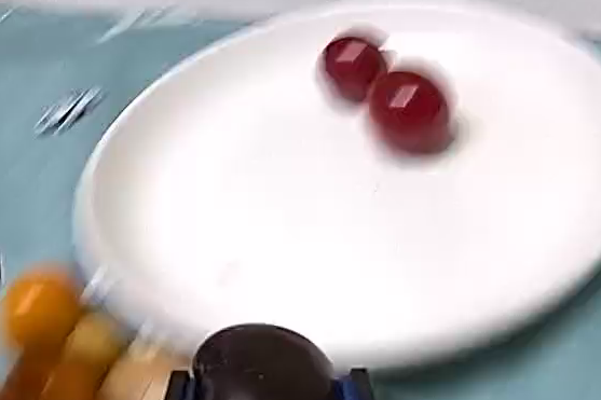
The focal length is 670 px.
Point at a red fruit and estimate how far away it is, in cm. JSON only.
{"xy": [411, 110], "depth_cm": 28.9}
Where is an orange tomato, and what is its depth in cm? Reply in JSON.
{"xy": [40, 304], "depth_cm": 25.7}
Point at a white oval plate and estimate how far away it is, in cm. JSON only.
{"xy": [237, 193], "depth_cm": 32.0}
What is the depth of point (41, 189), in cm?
36.6
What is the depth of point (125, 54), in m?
0.463
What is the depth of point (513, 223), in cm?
26.3
